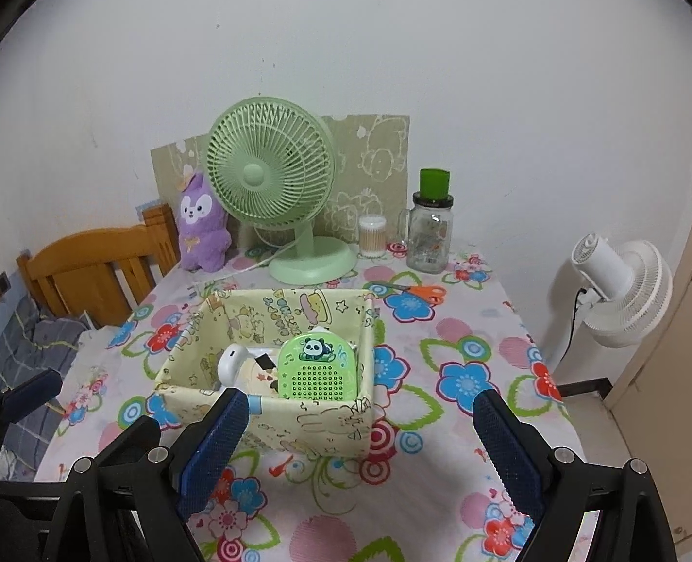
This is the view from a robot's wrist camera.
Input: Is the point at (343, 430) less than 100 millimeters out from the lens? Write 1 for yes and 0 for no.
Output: 0
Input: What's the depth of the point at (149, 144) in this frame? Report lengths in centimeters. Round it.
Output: 55 centimeters
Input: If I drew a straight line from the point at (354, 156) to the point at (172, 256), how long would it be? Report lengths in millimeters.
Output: 496 millimeters
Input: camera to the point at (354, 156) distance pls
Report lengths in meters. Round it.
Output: 0.58 meters
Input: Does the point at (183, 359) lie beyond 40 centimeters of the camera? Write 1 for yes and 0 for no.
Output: 0
